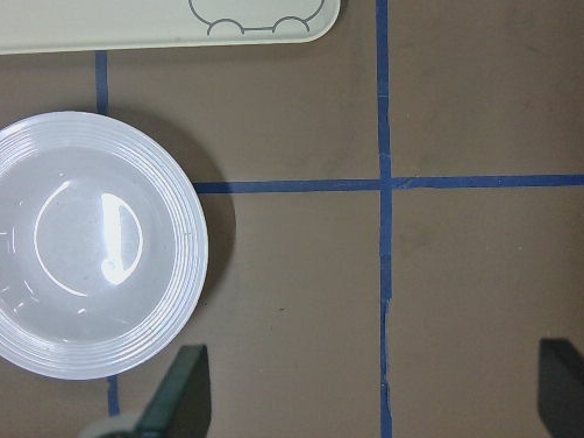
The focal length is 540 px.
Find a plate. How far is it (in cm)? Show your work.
Position in the image: (80, 225)
Edge pixels: (82, 113), (82, 379)
Span in the image = 379 - 113 = 266 px
True span ≈ 22.5 cm
Distance = focal length × true span / span in the image = 540 × 22.5 / 266 = 45.7 cm
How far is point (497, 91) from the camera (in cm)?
47.3
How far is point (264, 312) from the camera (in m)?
0.485
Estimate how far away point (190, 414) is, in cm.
12.7
